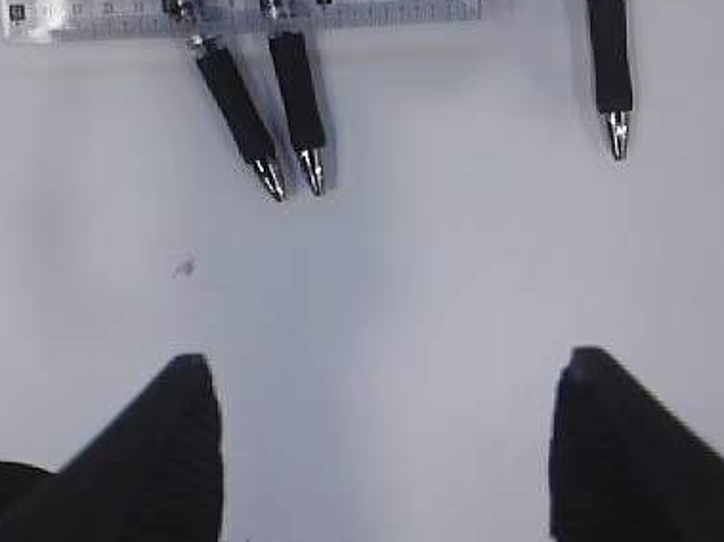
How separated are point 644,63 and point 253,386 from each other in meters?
0.171

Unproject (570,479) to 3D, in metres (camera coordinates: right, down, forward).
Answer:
(0.024, 0.024, 0.111)

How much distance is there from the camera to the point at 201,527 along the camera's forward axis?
11.2cm

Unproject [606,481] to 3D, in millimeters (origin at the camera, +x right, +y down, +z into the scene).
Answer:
(25, 21, 98)

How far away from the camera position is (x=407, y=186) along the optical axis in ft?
1.029

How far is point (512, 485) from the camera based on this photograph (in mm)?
328

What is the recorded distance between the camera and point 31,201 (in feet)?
1.069

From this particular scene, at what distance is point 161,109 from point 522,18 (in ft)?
0.410

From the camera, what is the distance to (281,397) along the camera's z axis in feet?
1.084

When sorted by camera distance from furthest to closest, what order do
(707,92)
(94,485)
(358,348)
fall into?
(358,348) > (707,92) > (94,485)

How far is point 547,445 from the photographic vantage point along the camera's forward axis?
325 mm

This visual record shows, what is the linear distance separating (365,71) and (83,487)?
0.238 metres

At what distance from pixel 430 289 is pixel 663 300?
0.078 meters

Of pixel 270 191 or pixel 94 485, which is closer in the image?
pixel 94 485

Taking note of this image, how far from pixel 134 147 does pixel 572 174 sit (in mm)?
148

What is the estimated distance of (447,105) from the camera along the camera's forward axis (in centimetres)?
30.8

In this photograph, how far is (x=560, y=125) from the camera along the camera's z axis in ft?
1.003

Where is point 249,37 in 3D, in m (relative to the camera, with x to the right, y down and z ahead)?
(-0.038, -0.078, 0.309)

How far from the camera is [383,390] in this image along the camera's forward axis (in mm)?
327

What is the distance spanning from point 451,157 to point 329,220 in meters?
0.047

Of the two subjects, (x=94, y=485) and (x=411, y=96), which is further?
(x=411, y=96)

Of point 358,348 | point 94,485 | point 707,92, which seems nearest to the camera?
point 94,485
